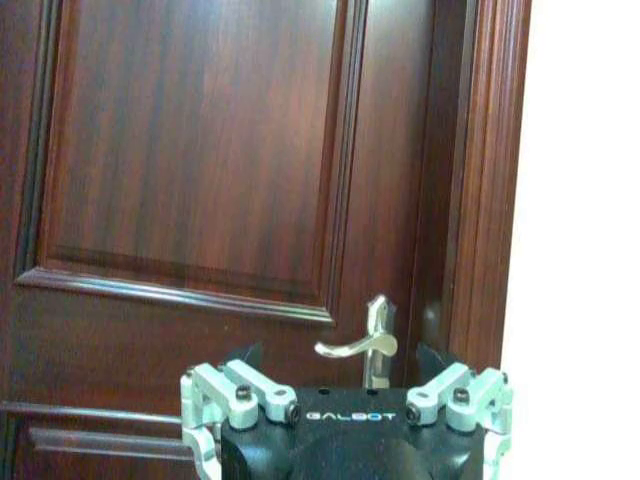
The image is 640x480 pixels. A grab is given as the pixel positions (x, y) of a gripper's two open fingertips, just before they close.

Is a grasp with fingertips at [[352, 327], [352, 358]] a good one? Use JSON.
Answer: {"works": true}

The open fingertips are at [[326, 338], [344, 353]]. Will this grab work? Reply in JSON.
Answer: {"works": false, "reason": "too_narrow"}

